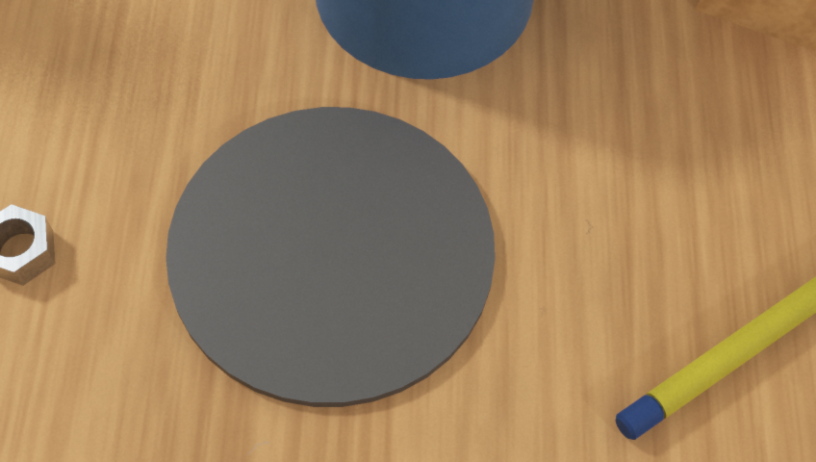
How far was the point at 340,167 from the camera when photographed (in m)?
0.358

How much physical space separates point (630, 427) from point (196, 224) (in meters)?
0.140

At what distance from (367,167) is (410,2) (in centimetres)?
5.2

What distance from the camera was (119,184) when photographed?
1.175 ft

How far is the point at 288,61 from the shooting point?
380 millimetres

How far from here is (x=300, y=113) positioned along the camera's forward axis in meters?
0.367

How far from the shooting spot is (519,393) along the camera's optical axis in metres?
0.331

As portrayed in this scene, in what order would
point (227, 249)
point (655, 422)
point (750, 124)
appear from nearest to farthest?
point (655, 422)
point (227, 249)
point (750, 124)

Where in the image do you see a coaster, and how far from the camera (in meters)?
(330, 256), 0.345 meters

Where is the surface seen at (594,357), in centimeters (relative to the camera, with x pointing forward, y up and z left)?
(33.7, -3.7, -5.4)

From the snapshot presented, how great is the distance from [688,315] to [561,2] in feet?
0.389

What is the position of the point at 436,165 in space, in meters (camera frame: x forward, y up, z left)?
(0.360, 0.020, -0.009)

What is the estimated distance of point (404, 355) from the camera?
331 mm

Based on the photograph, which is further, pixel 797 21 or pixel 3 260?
pixel 797 21

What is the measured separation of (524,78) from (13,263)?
169 millimetres

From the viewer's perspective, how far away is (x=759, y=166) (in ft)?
1.204

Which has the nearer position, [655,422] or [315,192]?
[655,422]

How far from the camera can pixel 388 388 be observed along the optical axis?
32.7 centimetres
